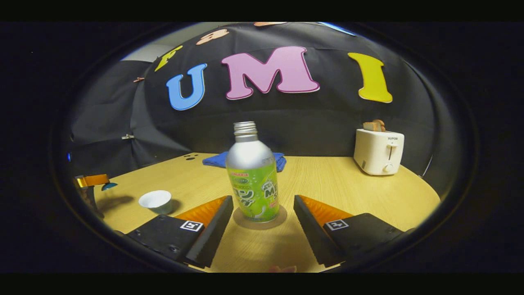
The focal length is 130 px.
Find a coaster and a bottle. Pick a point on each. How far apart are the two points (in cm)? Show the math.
Coaster: at (241, 220), depth ~ 18.6 cm
Bottle: at (252, 175), depth ~ 14.1 cm
Difference in the image plane ~ 10.3 cm
Depth difference = 18.6 - 14.1 = 4.5 cm
Straight-line distance = sqrt(difference in the image plane**2 + depth difference**2) = sqrt(10.3**2 + 4.5**2) = 11.2 cm
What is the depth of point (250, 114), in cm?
48.8
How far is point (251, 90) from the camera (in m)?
0.421
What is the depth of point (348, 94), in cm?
31.7
